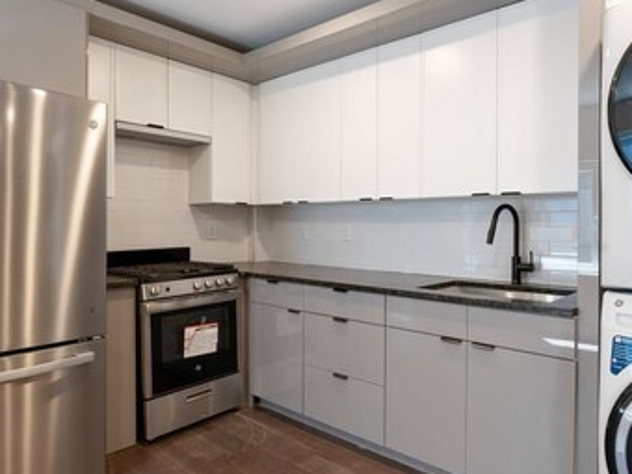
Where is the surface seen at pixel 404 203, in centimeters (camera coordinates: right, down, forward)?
(60, -22, 290)

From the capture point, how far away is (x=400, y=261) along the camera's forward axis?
293 cm

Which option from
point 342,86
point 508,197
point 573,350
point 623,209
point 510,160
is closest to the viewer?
point 623,209

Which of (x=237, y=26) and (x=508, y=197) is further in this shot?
(x=237, y=26)

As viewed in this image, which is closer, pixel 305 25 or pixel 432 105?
pixel 432 105

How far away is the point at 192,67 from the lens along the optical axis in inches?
125

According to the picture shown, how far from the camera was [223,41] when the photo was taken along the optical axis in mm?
3146

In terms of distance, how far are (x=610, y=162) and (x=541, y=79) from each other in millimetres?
805

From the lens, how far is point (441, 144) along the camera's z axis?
232 centimetres

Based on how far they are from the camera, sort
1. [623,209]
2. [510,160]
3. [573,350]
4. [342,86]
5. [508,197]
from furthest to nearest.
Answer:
[342,86] > [508,197] > [510,160] > [573,350] > [623,209]

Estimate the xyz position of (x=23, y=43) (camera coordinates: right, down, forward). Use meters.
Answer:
(-1.20, -0.83, 2.22)

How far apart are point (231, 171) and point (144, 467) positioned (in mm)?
1869

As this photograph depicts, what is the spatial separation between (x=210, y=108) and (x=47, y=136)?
129 centimetres

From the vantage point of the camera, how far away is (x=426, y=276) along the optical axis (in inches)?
107

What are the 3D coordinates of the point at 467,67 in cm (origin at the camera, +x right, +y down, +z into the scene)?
(78, -85, 219)

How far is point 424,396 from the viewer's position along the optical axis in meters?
2.06

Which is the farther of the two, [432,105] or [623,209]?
[432,105]

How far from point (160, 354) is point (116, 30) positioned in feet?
5.81

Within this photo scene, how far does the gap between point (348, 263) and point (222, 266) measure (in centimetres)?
83

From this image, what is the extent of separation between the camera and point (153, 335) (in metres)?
2.67

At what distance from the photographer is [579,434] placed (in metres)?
1.54

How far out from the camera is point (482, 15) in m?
2.13

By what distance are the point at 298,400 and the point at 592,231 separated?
74.8 inches
